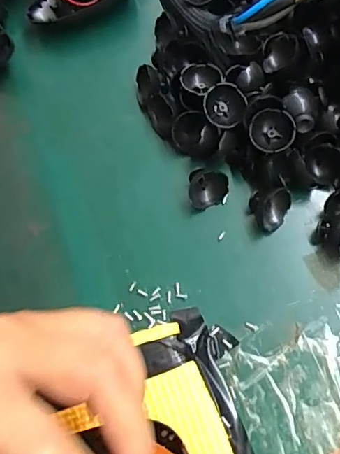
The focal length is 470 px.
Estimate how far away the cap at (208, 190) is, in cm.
29.8
